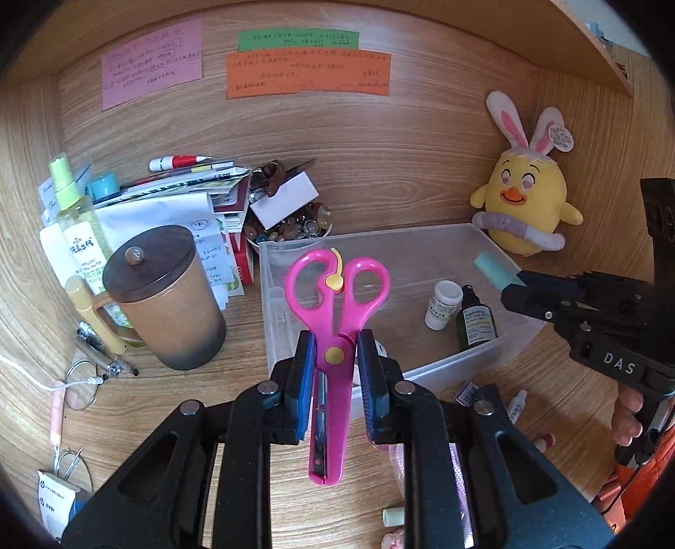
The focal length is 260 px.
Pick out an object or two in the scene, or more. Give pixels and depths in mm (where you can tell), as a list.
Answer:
- tube (491, 263): 162 mm
- spray bottle (76, 228)
- brown lidded mug (162, 295): 153 mm
- clear plastic bin (446, 240)
- small white bottle (442, 297): 228 mm
- yellow bunny-chick plush (523, 207): 306 mm

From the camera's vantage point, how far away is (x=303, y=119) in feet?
0.93

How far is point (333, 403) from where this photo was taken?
0.11 meters

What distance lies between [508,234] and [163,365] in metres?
0.48

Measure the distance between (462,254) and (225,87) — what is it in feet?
1.21

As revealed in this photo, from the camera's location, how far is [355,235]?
0.848 ft

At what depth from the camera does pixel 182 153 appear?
0.26 m

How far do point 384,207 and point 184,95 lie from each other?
33.4 centimetres

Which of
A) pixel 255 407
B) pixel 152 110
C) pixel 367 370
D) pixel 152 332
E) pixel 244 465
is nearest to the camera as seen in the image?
pixel 244 465

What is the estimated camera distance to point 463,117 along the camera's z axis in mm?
323

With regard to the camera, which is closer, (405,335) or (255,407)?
(255,407)

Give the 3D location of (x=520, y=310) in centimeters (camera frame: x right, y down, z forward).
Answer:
(11.9, 2.4, 13.7)

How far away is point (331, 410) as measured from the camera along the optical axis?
10.4cm

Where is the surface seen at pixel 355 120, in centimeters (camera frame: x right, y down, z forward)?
(2.4, -20.2, 30.1)

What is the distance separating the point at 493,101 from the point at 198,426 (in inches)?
19.50

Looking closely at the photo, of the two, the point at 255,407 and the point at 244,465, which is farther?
the point at 255,407

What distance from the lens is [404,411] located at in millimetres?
72

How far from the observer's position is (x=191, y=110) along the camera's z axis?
232 millimetres
